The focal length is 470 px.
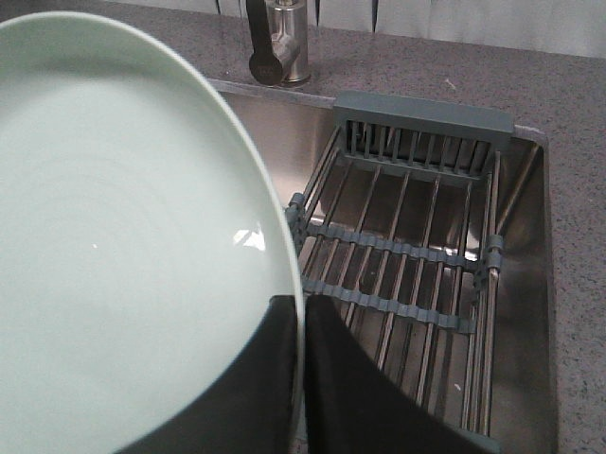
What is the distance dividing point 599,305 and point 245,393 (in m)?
0.347

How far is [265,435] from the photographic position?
0.200 ft

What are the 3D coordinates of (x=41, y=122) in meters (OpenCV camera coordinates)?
(-0.090, -0.031, 0.164)

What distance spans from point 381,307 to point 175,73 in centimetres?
33.9

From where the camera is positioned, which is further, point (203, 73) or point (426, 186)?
point (203, 73)

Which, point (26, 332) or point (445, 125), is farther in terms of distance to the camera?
point (445, 125)

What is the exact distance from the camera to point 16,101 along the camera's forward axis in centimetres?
16.5

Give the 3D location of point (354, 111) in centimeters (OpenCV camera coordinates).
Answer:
(6.1, -11.3, 53.0)

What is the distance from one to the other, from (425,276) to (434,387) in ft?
0.370

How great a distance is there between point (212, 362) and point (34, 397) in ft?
0.195

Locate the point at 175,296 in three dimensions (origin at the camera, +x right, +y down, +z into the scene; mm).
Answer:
(-39, 27, 148)

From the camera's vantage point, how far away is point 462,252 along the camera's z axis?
471mm

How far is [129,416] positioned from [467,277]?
37.9cm

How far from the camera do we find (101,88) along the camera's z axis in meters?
0.157

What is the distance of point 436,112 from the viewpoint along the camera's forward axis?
0.512 m

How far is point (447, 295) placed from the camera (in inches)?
17.59

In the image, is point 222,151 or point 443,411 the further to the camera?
point 443,411

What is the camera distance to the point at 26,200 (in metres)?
0.164

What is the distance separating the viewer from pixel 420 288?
0.453 m

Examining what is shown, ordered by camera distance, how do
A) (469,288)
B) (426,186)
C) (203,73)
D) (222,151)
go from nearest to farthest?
(222,151)
(469,288)
(426,186)
(203,73)

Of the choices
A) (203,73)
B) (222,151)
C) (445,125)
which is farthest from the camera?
(203,73)

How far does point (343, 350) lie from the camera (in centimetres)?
8.9
